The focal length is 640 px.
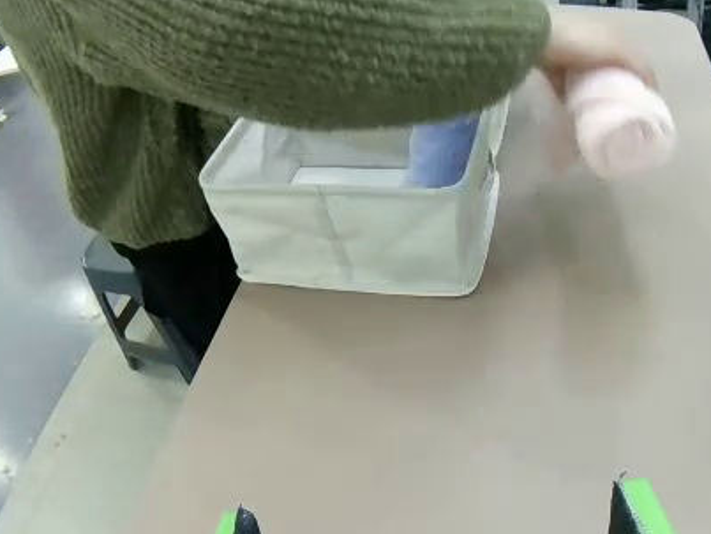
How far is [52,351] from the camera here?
77.60 inches

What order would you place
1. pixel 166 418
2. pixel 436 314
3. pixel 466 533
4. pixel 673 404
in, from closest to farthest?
pixel 466 533, pixel 673 404, pixel 436 314, pixel 166 418

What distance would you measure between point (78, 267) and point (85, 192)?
5.575ft

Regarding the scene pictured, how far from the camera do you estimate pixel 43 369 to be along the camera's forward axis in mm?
1921

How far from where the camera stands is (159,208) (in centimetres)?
76.8

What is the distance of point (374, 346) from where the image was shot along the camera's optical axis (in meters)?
0.632

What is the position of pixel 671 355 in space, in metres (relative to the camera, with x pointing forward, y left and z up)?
(0.558, -0.302, -0.079)

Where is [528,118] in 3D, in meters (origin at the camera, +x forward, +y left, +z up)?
(0.855, -0.238, 0.209)

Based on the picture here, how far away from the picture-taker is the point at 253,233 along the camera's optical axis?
2.188 ft

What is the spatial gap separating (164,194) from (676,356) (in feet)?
1.972

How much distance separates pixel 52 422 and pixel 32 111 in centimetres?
239.7

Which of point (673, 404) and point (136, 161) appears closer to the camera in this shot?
point (673, 404)

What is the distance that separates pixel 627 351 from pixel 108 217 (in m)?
0.624

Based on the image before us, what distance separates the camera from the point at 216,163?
674mm

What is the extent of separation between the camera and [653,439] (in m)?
0.503

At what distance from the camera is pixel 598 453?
0.506 metres

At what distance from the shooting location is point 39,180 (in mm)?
2798

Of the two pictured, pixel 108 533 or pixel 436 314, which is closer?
pixel 436 314

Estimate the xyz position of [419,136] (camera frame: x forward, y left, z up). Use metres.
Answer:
(0.657, -0.065, 0.137)

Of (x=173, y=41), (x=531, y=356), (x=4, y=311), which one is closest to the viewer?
(x=173, y=41)

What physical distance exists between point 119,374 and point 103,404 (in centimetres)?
11.2

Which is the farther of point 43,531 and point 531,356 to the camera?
point 43,531

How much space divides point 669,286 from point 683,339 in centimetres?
6.9
